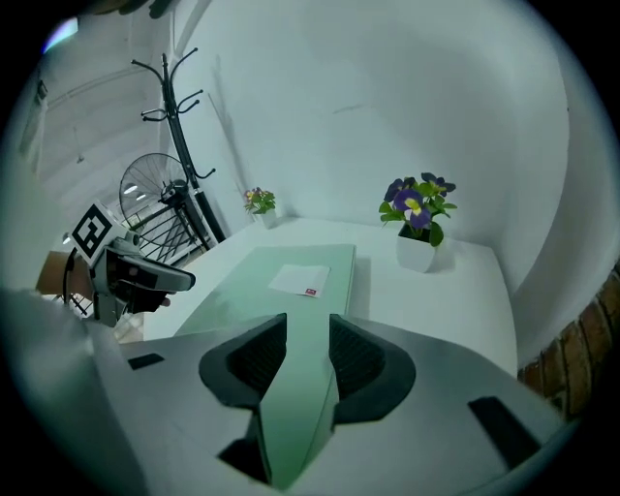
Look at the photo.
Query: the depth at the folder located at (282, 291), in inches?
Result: about 8 inches
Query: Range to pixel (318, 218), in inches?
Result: about 20 inches
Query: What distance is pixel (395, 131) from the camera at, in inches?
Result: about 9 inches
